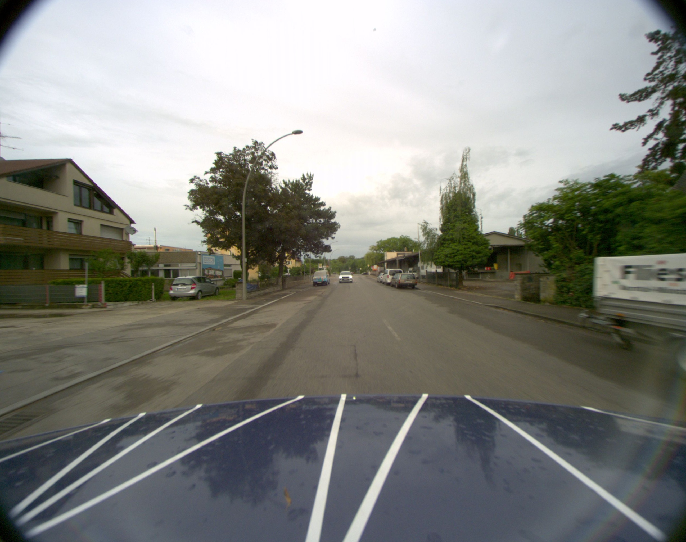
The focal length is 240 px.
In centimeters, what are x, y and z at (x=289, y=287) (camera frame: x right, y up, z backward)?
(-571, -142, -2491)

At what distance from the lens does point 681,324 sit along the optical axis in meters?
3.28

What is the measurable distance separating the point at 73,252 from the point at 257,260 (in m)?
13.3

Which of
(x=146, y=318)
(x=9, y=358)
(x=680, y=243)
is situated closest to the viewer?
(x=9, y=358)

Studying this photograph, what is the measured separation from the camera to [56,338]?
6786mm

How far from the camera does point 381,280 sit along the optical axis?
33.8 metres

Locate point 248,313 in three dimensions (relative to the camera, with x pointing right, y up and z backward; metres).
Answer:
(-4.23, -1.75, -10.64)

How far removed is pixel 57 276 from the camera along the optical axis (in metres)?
17.2

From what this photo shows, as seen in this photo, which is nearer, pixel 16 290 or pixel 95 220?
pixel 16 290

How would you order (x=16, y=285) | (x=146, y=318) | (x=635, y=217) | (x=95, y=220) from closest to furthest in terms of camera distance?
(x=635, y=217), (x=146, y=318), (x=16, y=285), (x=95, y=220)

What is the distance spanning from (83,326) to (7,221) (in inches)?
613

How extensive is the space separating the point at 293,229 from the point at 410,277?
1111cm

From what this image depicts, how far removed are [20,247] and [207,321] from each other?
16.9 meters

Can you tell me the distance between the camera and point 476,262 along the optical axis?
18.2 metres

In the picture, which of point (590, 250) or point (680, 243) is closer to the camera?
point (680, 243)

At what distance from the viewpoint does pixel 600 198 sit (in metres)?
10.3

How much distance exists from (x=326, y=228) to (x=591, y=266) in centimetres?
2083

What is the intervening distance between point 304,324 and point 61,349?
581 cm

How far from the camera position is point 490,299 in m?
13.6

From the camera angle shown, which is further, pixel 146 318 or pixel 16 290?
pixel 16 290

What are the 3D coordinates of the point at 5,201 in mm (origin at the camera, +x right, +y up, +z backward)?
(-20208, 4312, -14349)

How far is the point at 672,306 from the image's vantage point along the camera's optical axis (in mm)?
3389

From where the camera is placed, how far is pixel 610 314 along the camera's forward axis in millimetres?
4197
